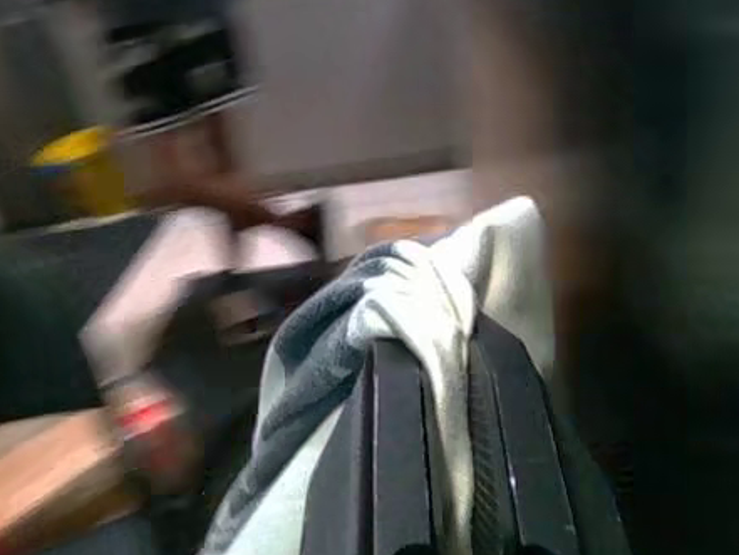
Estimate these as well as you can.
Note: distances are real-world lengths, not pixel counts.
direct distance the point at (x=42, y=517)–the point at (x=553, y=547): 994mm
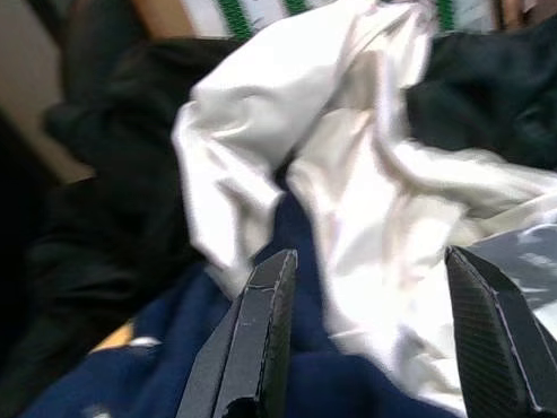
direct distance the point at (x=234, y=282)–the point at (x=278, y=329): 156mm
